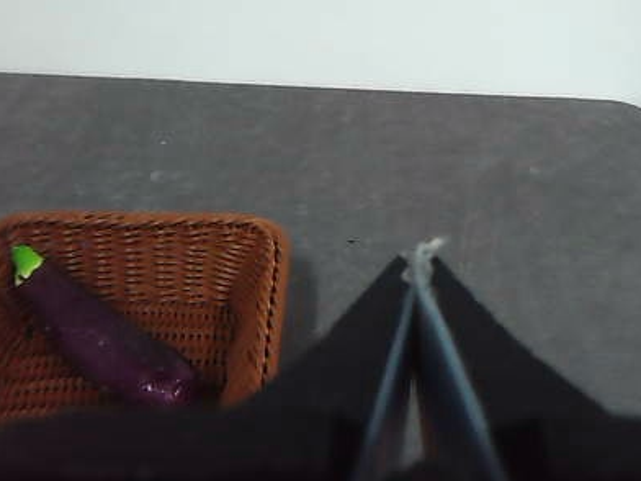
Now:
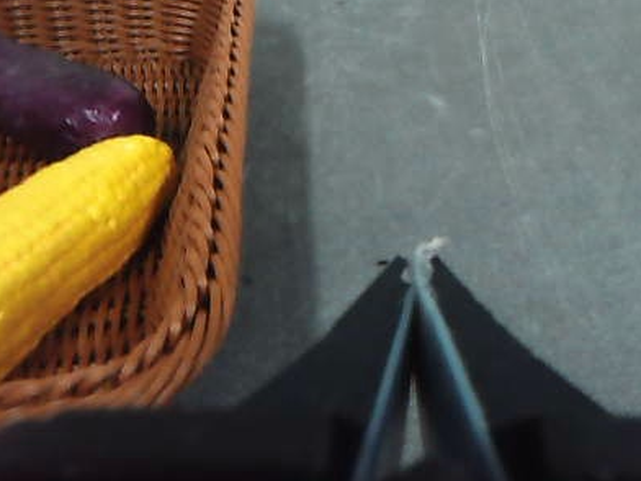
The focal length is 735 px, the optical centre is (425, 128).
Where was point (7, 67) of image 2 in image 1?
[98, 338]
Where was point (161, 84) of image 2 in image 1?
[204, 330]
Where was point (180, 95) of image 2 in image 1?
[219, 343]
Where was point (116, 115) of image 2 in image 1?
[177, 392]
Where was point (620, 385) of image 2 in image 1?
out of view
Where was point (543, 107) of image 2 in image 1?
hidden
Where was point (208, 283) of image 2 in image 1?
out of view
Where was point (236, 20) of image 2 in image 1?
[271, 305]
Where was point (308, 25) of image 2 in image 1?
[322, 265]
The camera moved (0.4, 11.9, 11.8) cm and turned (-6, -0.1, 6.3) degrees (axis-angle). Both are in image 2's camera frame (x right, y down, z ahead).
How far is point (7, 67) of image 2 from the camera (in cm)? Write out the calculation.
Same point in image 1: (98, 338)
Lens distortion: small
Without the rotation = (98, 338) rotated by (6, 0.1, -6.3) degrees = (128, 290)
Parallax in y = 290 - 67 = 223 px
Pixels from centre = 290 - 128 = 162 px
Depth = (focal length · move down - pixels from centre · move ahead) / parallax = (735 · 11.9 - 162 · 11.8) / 223 = (8746.5 - 1911.6) / 223 = 6834.9 / 223 = 30.6 cm
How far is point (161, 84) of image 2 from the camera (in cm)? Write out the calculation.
Same point in image 1: (204, 330)
Lens distortion: small
Without the rotation = (204, 330) rotated by (6, 0.1, -6.3) degrees = (230, 271)
Parallax in y = 271 - 84 = 187 px
Pixels from centre = 271 - 128 = 143 px
Depth = (focal length · move down - pixels from centre · move ahead) / parallax = (735 · 11.9 - 143 · 11.8) / 187 = (8746.5 - 1687.4) / 187 = 7059.1 / 187 = 37.7 cm
